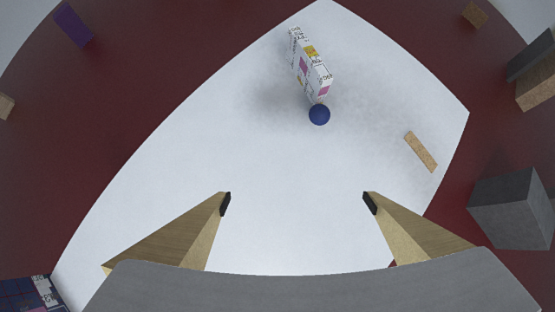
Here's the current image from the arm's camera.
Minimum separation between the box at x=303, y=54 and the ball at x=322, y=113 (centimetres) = 0.5 centimetres
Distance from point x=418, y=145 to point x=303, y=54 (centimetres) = 29.3 centimetres
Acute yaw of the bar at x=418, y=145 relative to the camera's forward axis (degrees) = 44°
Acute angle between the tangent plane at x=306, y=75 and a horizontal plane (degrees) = 90°
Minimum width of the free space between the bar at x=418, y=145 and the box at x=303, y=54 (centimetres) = 18.1 centimetres
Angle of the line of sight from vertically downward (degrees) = 14°
